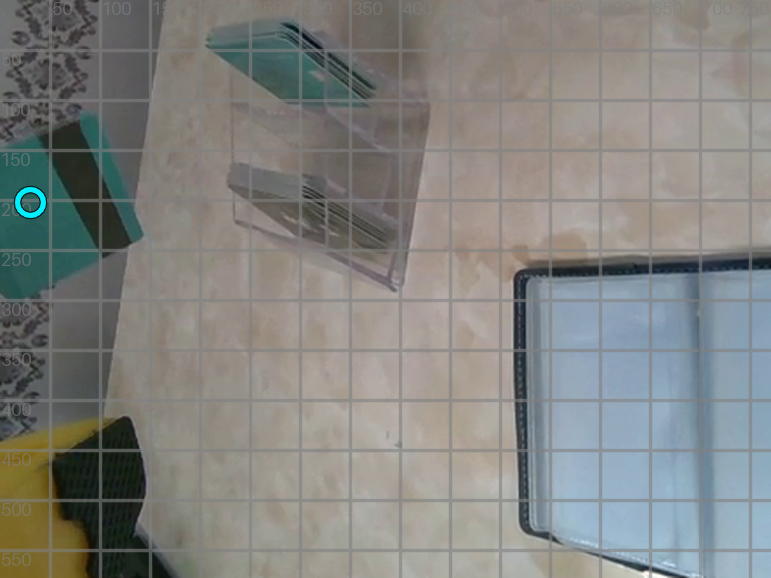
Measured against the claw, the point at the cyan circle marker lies left.
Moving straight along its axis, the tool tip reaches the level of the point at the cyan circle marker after 5.6 inches.
